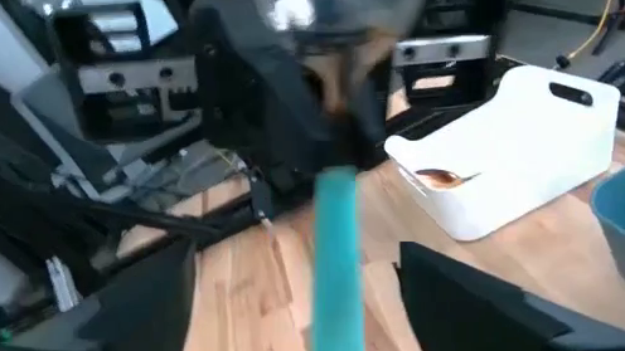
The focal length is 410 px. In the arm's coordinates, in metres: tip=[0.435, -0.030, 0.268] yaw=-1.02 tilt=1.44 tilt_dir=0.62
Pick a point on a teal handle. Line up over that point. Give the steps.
Teal handle: at (337, 328)
Spot straight below the gripper: (351, 339)
Error right in the image ≈ -0.004 m
Error up in the image ≈ 0.005 m
Image right, in the arm's axes = (cos(yaw), sin(yaw)) = (cos(-1.02), sin(-1.02)) = (0.523, -0.852)
Image up, in the arm's axes = (-sin(yaw), cos(yaw)) = (0.852, 0.523)
Move = error right * image right + error up * image up = -0.004 * (0.523, -0.852) + 0.005 * (0.852, 0.523) = (0.002, 0.006) m
Goal = tip + move = (0.435, -0.030) + (0.002, 0.006) = (0.437, -0.024) m
Length of the move = sqrt(0.002^2 + 0.006^2) = 0.006 m
Lined up to begin with (within 0.02 m)? 0.006 < 0.02, so yes
